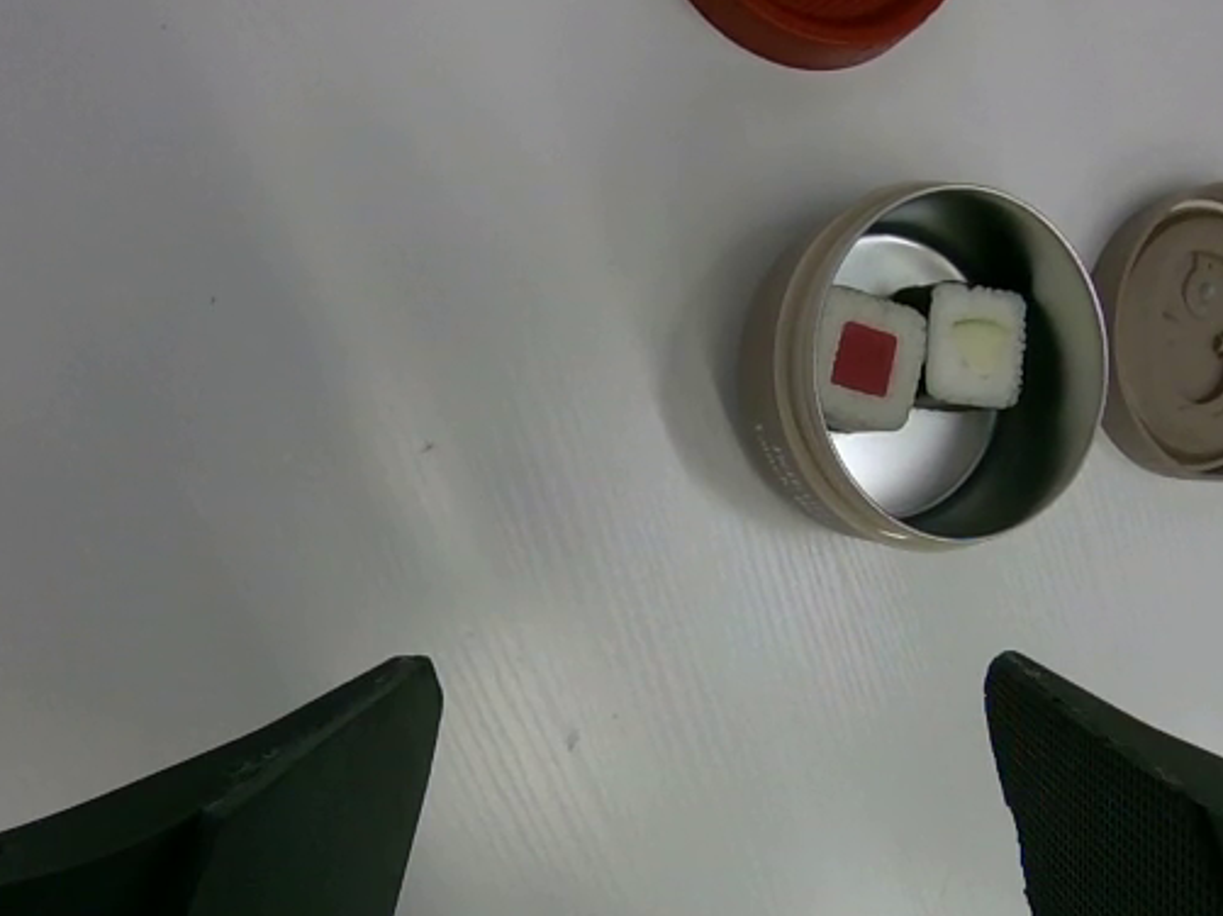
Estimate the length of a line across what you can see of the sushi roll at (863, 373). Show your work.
Physical size ≈ 4.2 cm
Edge pixels: (850, 430), (882, 300)
Apparent size = sqrt((882 - 850)^2 + (430 - 300)^2) = 134 px
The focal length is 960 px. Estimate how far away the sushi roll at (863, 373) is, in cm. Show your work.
Distance = focal length * physical size / apparent size = 960 * 4.2 / 134 = 30.1 cm
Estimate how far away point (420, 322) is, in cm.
28.2
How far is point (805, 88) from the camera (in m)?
0.319
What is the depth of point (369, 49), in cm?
27.0
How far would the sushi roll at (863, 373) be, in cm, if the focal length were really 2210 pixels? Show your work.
Distance = focal length * physical size / apparent size = 2210 * 4.2 / 134 = 69.3 cm
